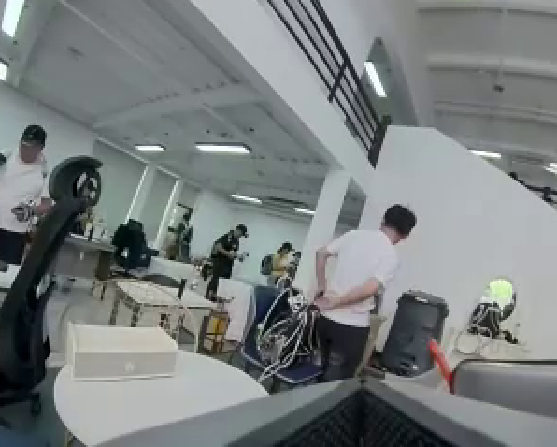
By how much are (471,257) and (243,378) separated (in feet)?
11.345

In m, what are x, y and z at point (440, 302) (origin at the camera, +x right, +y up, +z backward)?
(1.739, -0.871, -2.662)

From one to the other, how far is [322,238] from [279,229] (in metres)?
2.859

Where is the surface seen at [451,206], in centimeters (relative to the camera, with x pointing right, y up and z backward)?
(234.7, 26.7, -338.5)

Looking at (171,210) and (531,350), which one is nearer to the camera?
(531,350)

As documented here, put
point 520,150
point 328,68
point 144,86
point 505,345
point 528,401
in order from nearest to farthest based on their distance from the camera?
point 528,401 < point 505,345 < point 328,68 < point 144,86 < point 520,150

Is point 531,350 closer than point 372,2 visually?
Yes

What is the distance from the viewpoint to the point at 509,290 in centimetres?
265.2

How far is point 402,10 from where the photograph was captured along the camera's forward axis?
3.914 metres

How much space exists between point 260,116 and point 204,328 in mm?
2552

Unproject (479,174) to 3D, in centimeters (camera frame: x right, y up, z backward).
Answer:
(275.8, 74.5, -326.6)

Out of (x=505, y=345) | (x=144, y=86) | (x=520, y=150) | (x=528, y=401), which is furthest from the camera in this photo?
(x=520, y=150)

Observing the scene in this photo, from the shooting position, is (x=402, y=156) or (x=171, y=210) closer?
(x=402, y=156)

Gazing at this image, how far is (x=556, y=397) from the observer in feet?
0.222

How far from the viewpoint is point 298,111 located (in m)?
2.662

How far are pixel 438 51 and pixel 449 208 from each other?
4007 mm

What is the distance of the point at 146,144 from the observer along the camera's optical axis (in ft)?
18.454

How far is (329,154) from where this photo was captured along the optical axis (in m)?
3.274

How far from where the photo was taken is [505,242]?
2.847m

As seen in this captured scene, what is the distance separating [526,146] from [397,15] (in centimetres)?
531.5

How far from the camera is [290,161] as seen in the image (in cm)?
469.1

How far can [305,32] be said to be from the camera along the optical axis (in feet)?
8.831

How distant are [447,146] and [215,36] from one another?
3.429 m
